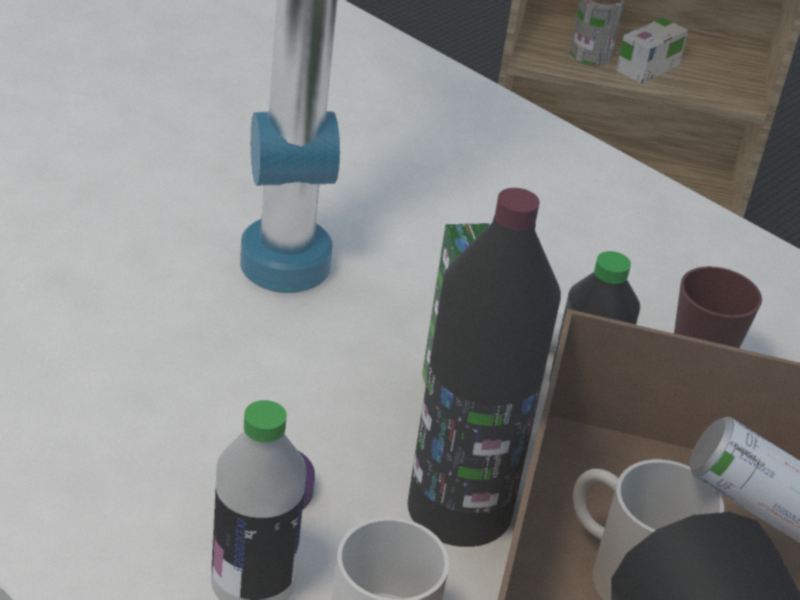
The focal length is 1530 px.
How far does the camera sit from the cup @ 720,299?
1.42 m
How far does the camera sit from the spot at pixel 176,94?
1.73 m
How far does the camera sit from the spot at pixel 669,313?
1.51 m
